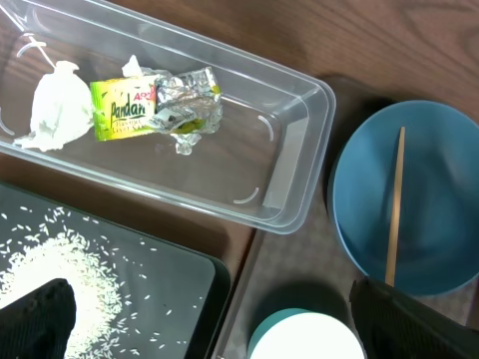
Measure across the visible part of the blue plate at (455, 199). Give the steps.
Actual size ≈ 16.3 cm
Opposite edges: (398, 248), (460, 111)
Size in pixels = √((460 − 398)² + (248 − 111)²) = 150 px
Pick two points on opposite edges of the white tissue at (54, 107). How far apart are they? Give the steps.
Actual size ≈ 5.7 cm
Opposite edges: (33, 99), (92, 124)
Size in pixels = √((92 − 33)² + (124 − 99)²) = 64 px
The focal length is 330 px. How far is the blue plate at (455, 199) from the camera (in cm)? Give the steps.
Distance from the camera = focal length × actual size / size in pixels = 330 × 16.3 / 150 = 35.9 cm
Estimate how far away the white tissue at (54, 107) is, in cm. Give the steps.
Distance from the camera = focal length × actual size / size in pixels = 330 × 5.7 / 64 = 29.4 cm
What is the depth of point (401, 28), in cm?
39.4
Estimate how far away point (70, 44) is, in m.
0.335
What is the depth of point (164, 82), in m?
0.290
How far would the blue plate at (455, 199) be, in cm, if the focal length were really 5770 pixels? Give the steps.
Distance from the camera = focal length × actual size / size in pixels = 5770 × 16.3 / 150 = 627.0 cm
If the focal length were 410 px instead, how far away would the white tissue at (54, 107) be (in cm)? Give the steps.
Distance from the camera = focal length × actual size / size in pixels = 410 × 5.7 / 64 = 36.5 cm
